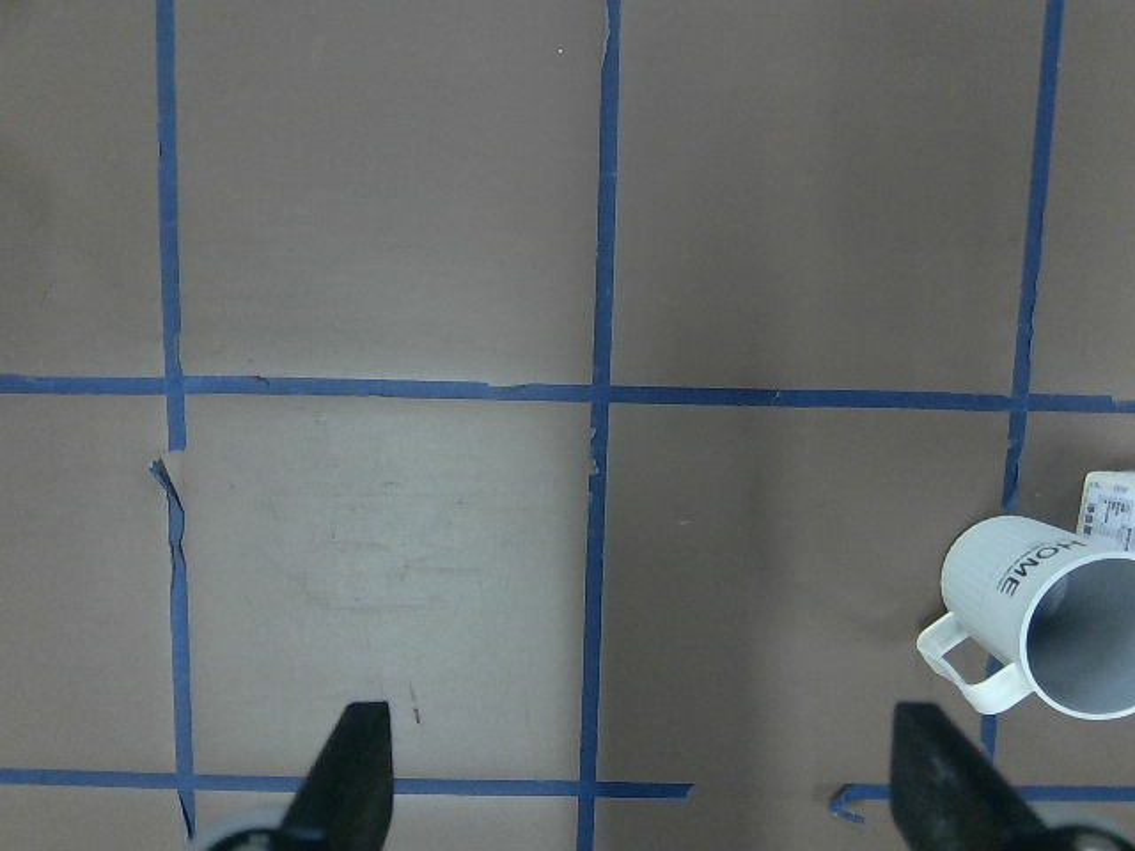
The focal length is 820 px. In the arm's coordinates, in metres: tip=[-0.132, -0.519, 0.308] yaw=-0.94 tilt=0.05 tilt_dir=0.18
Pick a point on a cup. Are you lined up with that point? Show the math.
Cup: pixel (1077, 646)
Going straight down, the gripper lands at: (586, 490)
Offset right in the picture ≈ 0.265 m
Offset up in the picture ≈ -0.086 m
Picture right, in the arm's axes = (cos(yaw), sin(yaw)) = (cos(-0.94), sin(-0.94)) = (0.590, -0.808)
Picture up, in the arm's axes = (-sin(yaw), cos(yaw)) = (0.808, 0.590)
Move = offset right × picture right + offset up × picture up = 0.265 × (0.590, -0.808) + (-0.086) × (0.808, 0.590) = (0.087, -0.265) m
Goal = tip + move = (-0.132, -0.519) + (0.087, -0.265) = (-0.045, -0.784) m
Length of the move = √(0.087² + (-0.265)²) = 0.279 m
Lined up (within 0.02 m)? 0.279 ≥ 0.02, so no
